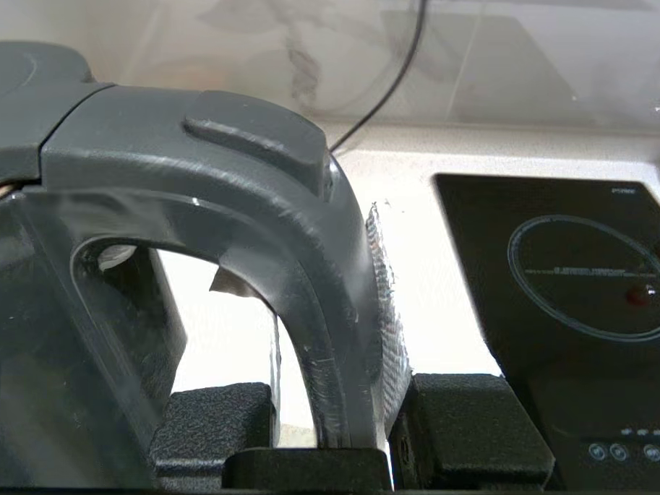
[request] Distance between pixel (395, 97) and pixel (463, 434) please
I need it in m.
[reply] Roughly 0.650 metres in a straight line.
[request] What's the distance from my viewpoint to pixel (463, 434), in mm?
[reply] Looks like 67 millimetres.
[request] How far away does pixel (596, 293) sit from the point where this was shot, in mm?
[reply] I'd say 570 millimetres.
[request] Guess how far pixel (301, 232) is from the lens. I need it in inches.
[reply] That's 2.8 inches.
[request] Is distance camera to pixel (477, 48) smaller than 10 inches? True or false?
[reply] false
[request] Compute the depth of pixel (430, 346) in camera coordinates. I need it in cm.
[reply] The depth is 7.4 centimetres.
